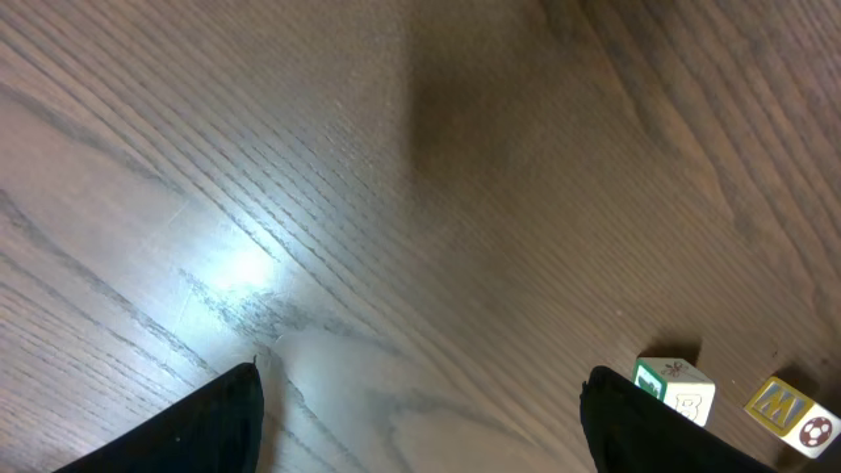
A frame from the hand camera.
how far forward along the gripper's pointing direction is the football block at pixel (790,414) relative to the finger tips 0.116 m
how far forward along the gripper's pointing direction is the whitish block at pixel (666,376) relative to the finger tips 0.114 m
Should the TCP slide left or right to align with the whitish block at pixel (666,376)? right
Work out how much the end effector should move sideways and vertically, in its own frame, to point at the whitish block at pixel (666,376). 0.141 m right and 0.107 m down
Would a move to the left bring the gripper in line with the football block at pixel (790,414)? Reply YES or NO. NO
